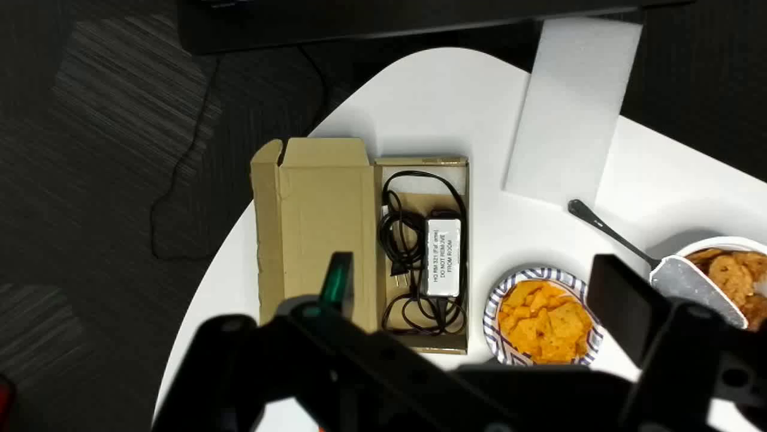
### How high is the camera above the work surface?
Around 0.618 m

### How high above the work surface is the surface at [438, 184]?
Around 0.025 m

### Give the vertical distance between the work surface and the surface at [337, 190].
Around 0.061 m

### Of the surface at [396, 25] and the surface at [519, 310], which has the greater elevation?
The surface at [396, 25]

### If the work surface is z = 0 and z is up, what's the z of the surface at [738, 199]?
Around 0.000 m

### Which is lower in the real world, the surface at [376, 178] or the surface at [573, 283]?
The surface at [573, 283]

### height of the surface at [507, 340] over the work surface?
Around 0.024 m

